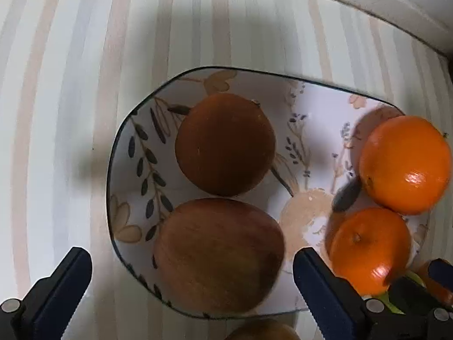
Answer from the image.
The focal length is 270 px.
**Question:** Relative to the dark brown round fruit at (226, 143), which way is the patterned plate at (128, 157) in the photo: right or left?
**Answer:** left

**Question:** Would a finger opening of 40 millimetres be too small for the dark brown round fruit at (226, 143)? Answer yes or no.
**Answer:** yes

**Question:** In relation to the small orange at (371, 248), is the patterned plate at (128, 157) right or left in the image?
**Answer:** left

